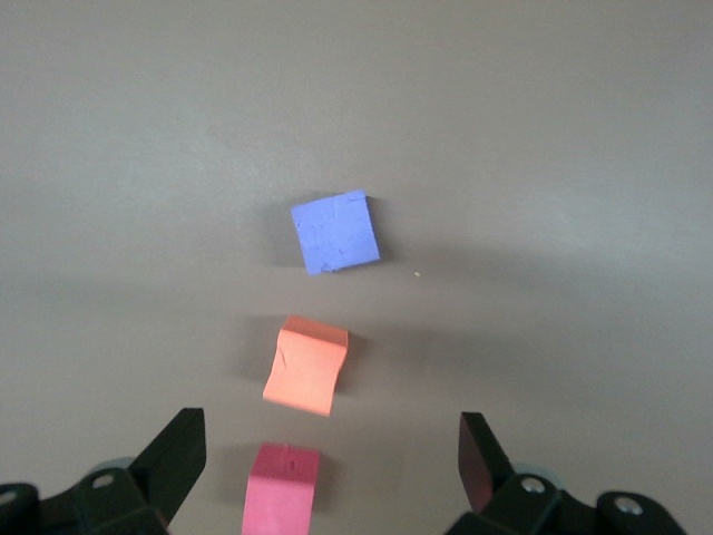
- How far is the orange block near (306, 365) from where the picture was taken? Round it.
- It's about 37 cm away.
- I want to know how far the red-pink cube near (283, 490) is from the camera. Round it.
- Around 38 cm.
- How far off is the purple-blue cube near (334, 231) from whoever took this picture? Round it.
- It's 35 cm away.
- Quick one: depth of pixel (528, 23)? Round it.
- 39 cm.
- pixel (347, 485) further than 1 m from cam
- no
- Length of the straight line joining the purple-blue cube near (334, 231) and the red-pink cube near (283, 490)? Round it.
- 23 cm
